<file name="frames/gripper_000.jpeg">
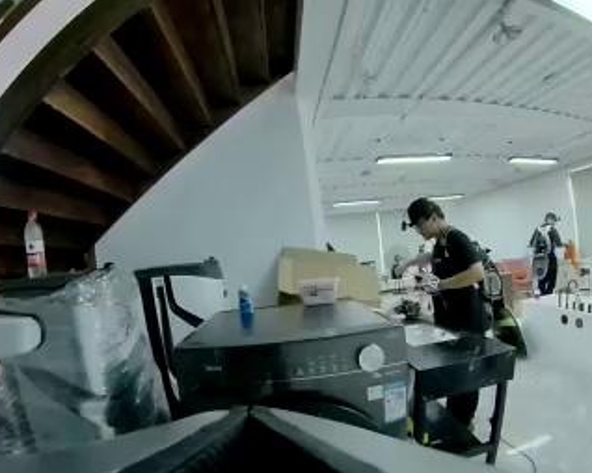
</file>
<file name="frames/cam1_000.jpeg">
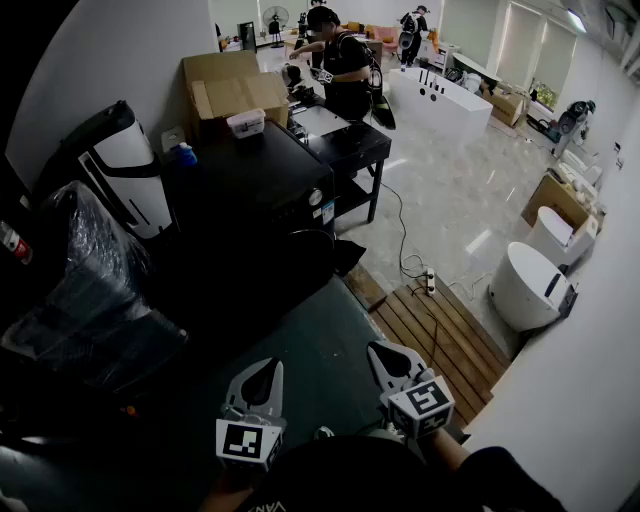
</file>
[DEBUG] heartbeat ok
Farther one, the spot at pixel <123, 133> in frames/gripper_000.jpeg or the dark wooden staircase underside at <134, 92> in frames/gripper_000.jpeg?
spot at pixel <123, 133> in frames/gripper_000.jpeg
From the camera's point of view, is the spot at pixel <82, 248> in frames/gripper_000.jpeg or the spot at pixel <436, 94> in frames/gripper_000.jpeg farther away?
spot at pixel <436, 94> in frames/gripper_000.jpeg
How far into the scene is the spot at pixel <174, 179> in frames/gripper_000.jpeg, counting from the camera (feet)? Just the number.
6.6
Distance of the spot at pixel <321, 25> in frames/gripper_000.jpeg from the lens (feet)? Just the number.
5.0
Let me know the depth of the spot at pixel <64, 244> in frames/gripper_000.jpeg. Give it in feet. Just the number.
5.1
